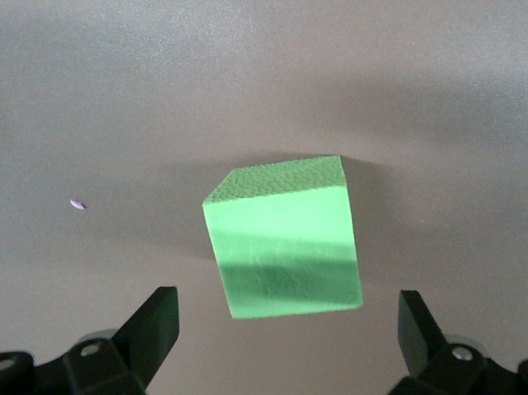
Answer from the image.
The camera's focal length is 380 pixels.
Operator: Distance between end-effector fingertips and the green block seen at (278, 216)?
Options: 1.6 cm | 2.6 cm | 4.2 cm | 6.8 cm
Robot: 4.2 cm
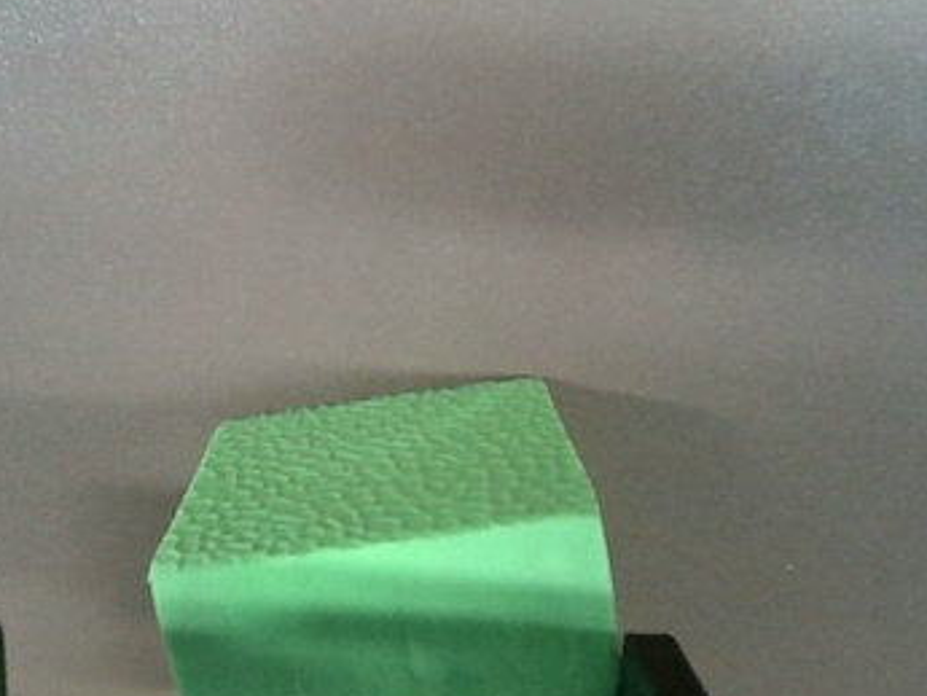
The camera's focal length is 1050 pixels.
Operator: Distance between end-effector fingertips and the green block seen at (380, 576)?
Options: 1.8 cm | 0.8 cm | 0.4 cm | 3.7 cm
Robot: 3.7 cm
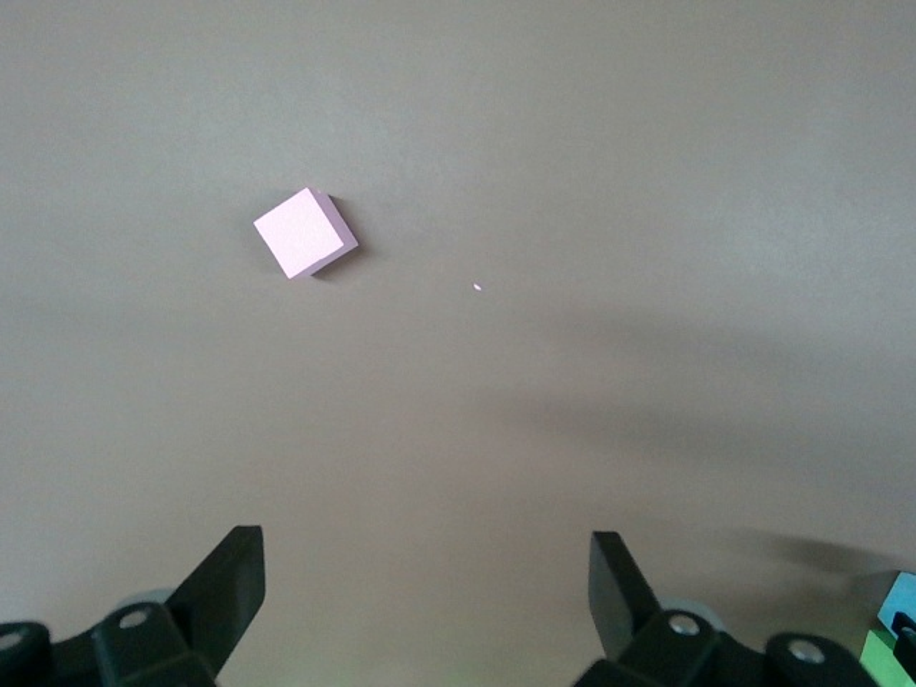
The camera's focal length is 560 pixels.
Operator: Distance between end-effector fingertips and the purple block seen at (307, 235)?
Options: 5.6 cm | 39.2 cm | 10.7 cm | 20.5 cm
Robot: 39.2 cm
